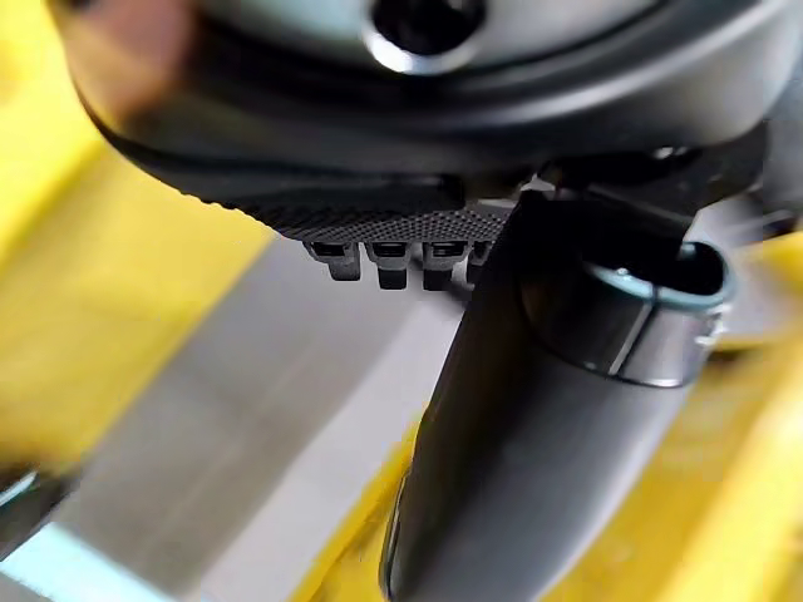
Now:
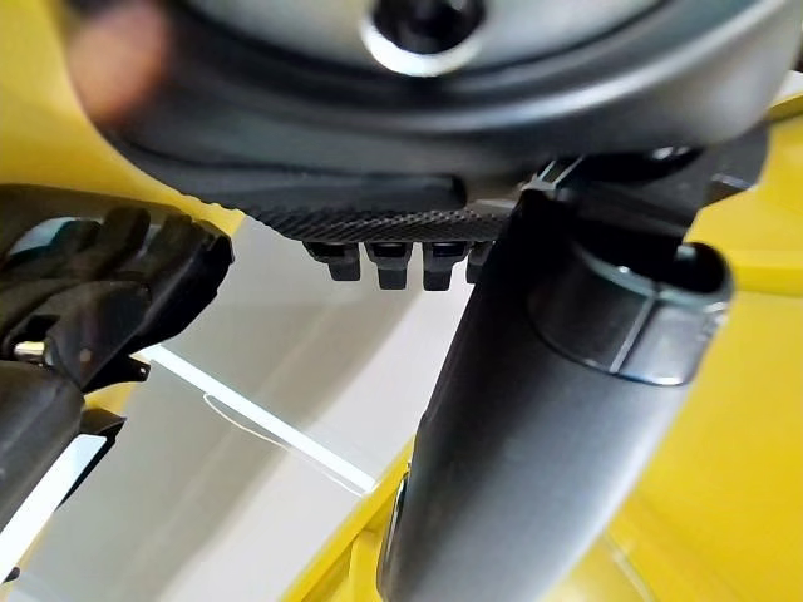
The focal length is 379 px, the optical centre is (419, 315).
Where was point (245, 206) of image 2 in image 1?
on the gripper
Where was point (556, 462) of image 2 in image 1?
moved
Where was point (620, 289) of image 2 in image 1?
on the gripper
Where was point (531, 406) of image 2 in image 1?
on the gripper
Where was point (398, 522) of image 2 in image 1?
on the gripper
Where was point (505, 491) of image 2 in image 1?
moved
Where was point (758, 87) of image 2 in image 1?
on the gripper
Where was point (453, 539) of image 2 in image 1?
moved
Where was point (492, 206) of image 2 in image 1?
on the gripper
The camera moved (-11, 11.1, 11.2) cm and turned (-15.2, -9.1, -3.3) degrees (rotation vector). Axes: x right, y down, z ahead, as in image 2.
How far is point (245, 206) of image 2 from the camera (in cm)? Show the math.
In image 1: it moves with the camera, so can't triangulate
Depth ≈ 6.8 cm
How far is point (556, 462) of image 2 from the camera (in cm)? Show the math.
In image 1: it moved, so can't triangulate
Depth ≈ 6.4 cm
